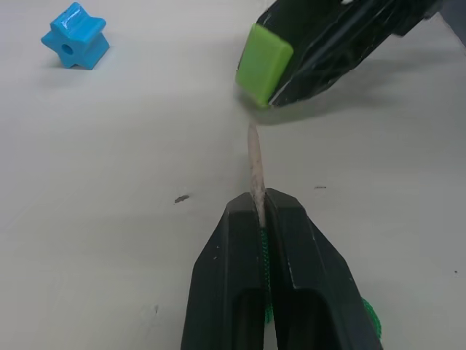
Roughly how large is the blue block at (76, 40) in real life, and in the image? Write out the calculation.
Real size ≈ 3.7 cm
Edge pixels: (60, 57), (99, 18)
Size in the image = √((99 - 60)² + (57 - 18)²) = 55 px
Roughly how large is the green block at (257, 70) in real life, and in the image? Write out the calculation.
Real size ≈ 3.1 cm
Edge pixels: (247, 92), (275, 34)
Size in the image = √((275 - 247)² + (92 - 34)²) = 64 px
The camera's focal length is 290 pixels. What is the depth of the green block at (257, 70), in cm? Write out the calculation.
Depth = focal length · real size / size in the image = 290 · 3.1 / 64 = 14.0 cm
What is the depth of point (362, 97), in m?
0.155
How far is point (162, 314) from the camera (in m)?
0.101
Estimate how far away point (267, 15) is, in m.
0.151
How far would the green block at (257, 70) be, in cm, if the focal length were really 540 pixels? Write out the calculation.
Depth = focal length · real size / size in the image = 540 · 3.1 / 64 = 26.2 cm
